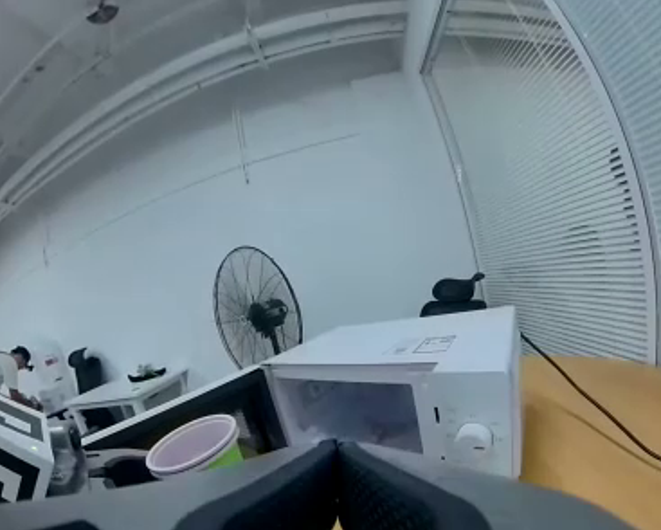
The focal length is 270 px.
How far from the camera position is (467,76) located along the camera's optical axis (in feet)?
4.343

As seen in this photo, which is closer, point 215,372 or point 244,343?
point 244,343

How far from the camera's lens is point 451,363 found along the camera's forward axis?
0.966ft

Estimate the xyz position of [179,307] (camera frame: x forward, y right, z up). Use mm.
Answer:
(2213, -1349, -351)

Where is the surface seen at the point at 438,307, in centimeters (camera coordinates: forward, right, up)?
(162.3, 68.2, -25.7)

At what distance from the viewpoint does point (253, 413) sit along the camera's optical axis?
0.488 meters

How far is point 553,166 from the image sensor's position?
0.867 m

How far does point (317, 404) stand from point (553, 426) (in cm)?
54.1

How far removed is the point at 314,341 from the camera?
63.7 centimetres

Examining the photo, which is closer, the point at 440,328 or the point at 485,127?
the point at 440,328

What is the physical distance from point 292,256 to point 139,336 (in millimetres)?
1704

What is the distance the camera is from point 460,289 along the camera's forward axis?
1.464 metres

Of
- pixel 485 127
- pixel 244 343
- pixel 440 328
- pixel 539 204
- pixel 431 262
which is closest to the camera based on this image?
pixel 440 328

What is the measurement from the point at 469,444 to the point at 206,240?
2361 millimetres

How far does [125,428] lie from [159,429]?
0.055 meters

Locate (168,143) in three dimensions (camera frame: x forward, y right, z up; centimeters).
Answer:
(232.7, -154.3, 120.5)

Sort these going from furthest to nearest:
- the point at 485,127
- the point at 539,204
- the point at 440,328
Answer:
the point at 485,127
the point at 539,204
the point at 440,328

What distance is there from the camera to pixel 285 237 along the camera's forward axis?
2.158m

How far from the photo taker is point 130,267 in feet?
7.499

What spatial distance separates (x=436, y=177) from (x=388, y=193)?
411 mm

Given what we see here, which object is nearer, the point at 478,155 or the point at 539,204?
the point at 539,204

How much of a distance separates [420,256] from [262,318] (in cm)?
124.5

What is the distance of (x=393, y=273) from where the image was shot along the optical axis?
2.046m
